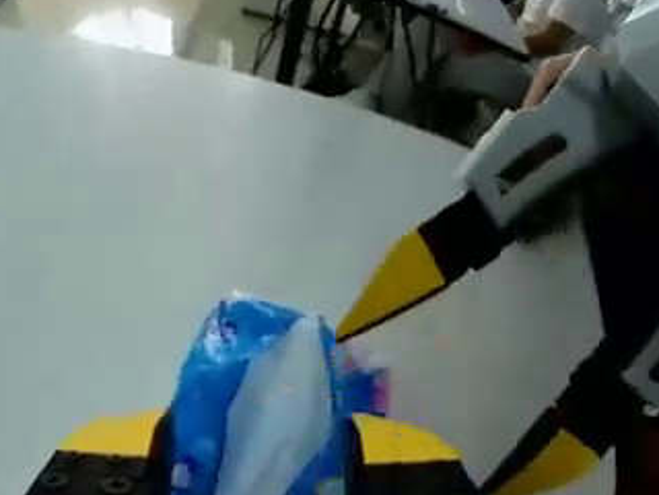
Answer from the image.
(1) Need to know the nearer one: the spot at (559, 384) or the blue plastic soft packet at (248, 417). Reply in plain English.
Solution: Of the spot at (559, 384) and the blue plastic soft packet at (248, 417), the shallower in depth is the blue plastic soft packet at (248, 417).
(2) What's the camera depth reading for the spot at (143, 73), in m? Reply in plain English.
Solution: The spot at (143, 73) sits 0.398 meters from the camera.
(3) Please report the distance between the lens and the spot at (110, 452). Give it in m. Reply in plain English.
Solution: The distance from the camera to the spot at (110, 452) is 0.078 meters.
